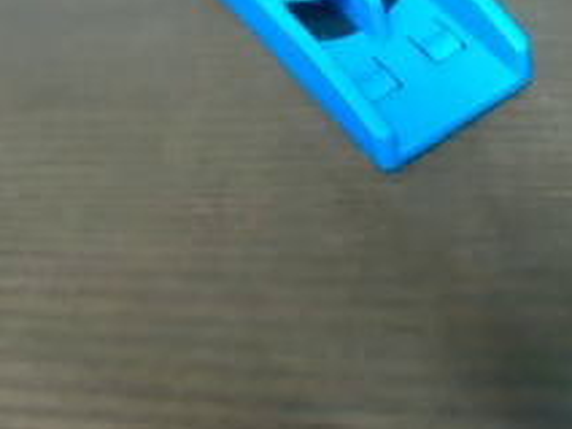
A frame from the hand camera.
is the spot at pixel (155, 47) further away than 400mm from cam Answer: nope
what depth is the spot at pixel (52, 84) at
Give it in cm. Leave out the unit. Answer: 28.6
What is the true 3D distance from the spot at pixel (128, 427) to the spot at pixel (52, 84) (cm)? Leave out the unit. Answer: 11.9
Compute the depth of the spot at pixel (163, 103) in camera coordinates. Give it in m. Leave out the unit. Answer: 0.272
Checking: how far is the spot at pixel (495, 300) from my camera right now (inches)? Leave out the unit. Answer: 8.2
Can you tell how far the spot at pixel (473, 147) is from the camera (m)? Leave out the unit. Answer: 0.236
